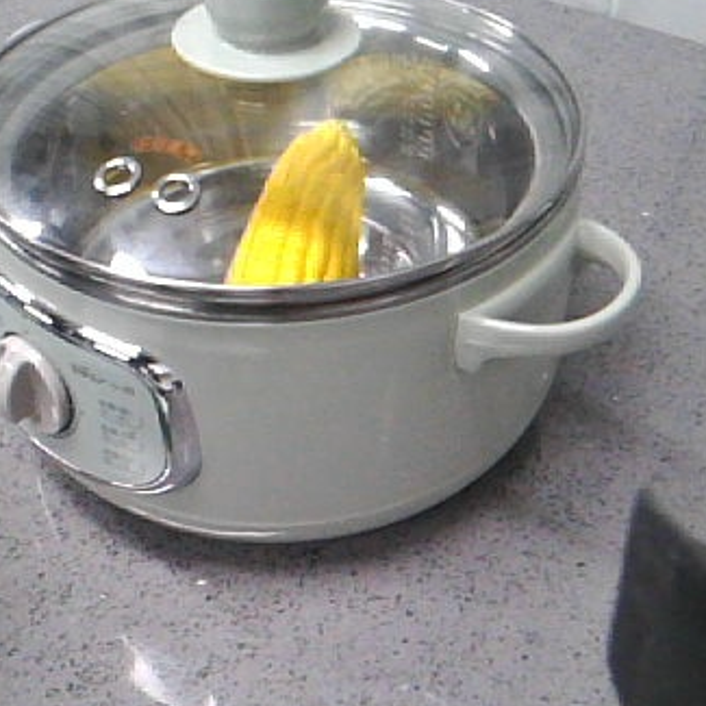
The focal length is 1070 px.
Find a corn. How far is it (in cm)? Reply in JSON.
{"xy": [307, 216], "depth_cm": 44.1}
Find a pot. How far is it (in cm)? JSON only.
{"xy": [311, 411], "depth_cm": 35.7}
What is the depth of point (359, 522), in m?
0.398
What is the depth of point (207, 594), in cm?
41.6
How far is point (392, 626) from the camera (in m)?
0.403
